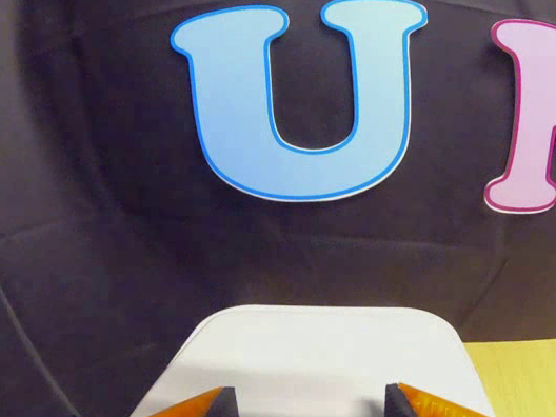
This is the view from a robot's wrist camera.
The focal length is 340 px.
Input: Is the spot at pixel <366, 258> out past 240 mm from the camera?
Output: Yep.
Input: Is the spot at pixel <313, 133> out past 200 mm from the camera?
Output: Yep.
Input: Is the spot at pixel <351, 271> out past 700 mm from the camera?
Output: Nope.
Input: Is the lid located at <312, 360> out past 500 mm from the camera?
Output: Nope.
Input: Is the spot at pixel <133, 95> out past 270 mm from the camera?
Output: Yep.
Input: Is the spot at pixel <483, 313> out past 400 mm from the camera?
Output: Yep.
